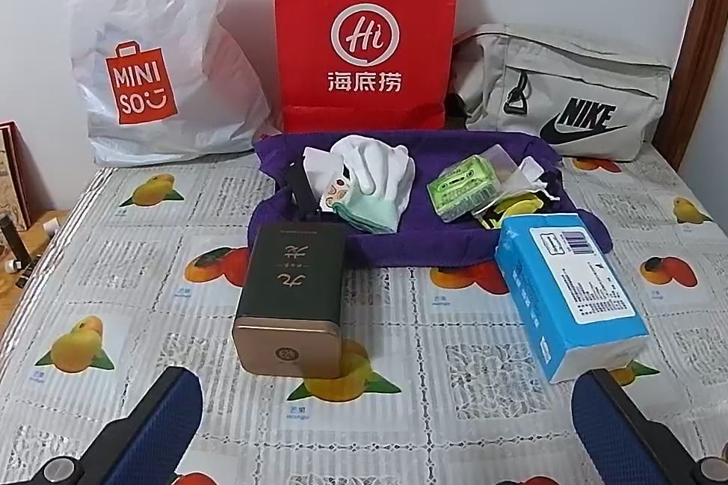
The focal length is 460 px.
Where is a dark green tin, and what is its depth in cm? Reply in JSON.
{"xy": [290, 295], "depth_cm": 33.8}
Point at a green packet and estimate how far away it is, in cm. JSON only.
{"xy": [462, 190], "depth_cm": 48.5}
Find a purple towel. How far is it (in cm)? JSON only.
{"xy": [417, 239], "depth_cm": 43.7}
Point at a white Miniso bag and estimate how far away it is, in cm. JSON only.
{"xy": [155, 52], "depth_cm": 43.8}
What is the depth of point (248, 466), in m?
0.290
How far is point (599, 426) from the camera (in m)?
0.095
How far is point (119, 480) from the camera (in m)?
0.064
